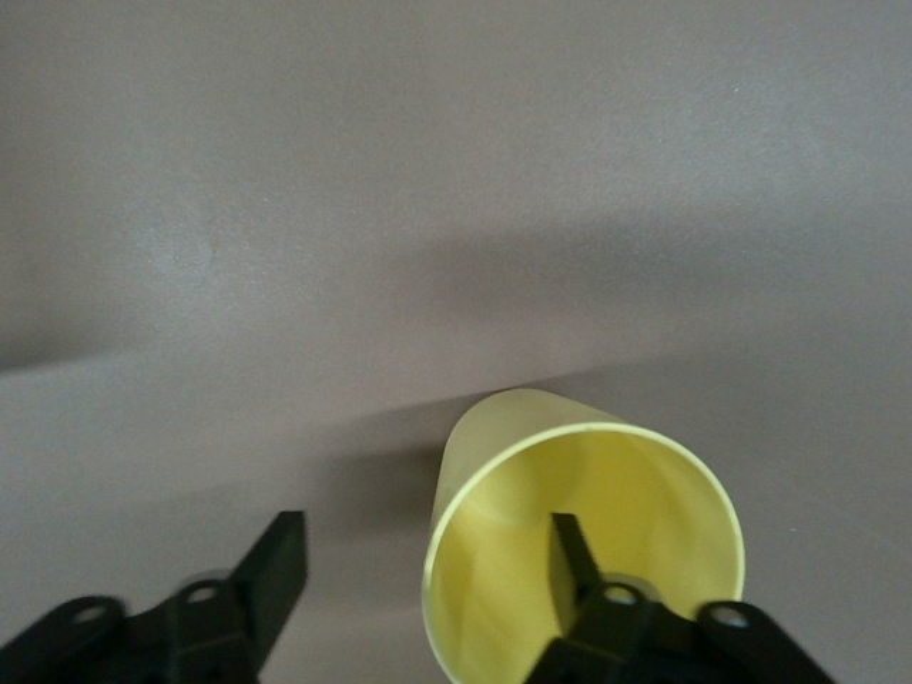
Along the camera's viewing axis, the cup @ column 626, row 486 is 181 millimetres out.
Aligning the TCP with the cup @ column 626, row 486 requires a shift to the right.
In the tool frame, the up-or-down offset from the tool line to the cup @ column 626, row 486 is 15 millimetres up.
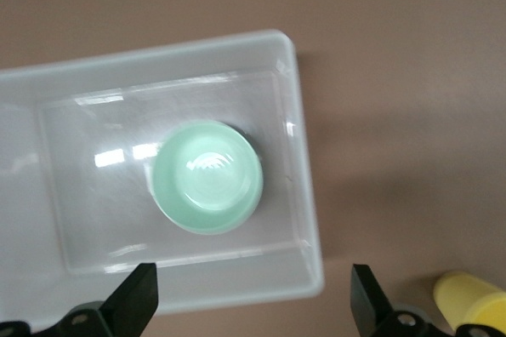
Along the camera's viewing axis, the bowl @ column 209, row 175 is 397 millimetres out.
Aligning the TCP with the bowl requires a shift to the left.
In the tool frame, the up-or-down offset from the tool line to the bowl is 22 millimetres up.
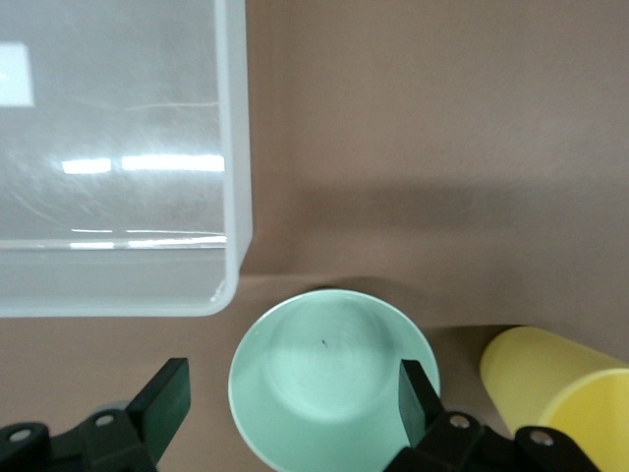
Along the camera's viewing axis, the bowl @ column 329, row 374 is 261 millimetres out.
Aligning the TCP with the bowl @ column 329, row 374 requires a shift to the right.
